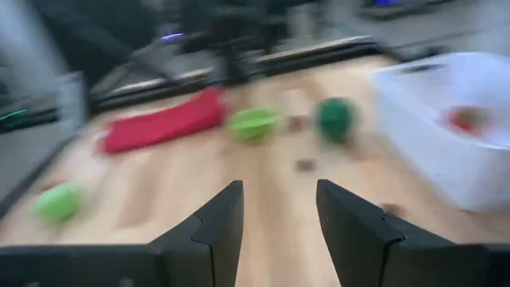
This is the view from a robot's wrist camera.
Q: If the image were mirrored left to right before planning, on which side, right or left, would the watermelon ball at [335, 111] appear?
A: Left.
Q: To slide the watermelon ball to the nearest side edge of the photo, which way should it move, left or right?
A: Right.
